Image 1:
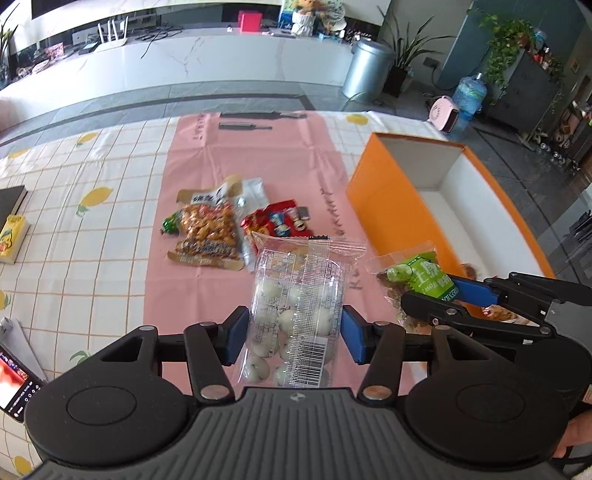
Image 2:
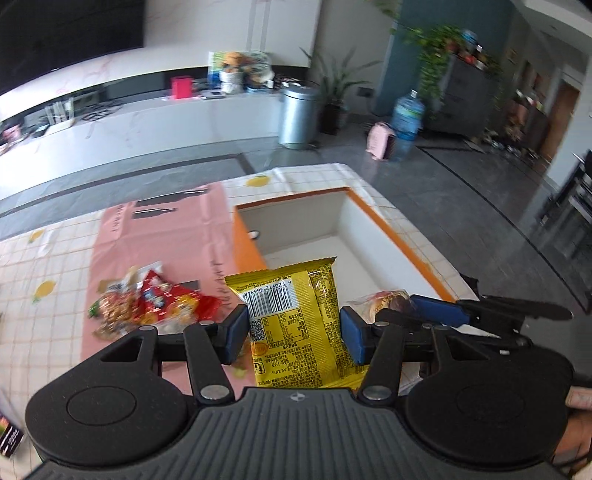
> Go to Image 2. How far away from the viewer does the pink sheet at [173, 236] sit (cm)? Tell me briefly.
Around 48.7 centimetres.
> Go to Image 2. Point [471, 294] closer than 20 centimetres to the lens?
No
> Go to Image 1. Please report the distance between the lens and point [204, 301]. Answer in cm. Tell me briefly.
About 28.5 centimetres from the camera.
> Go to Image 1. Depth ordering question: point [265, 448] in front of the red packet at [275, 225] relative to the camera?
Yes
